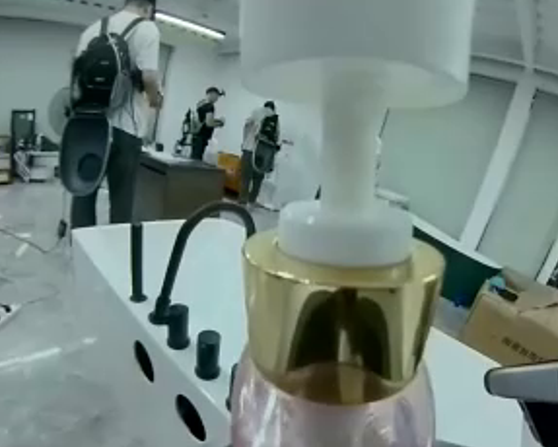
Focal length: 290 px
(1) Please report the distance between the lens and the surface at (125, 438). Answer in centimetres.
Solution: Somewhere near 78.8 cm.
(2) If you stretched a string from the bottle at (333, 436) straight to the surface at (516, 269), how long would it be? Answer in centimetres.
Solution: Approximately 376.7 cm.
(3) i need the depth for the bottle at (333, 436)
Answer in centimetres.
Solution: I'd estimate 5.6 cm.
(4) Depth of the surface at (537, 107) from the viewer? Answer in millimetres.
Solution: Roughly 2550 mm.
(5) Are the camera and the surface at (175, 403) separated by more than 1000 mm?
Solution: No.
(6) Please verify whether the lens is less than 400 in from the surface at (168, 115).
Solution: Yes.
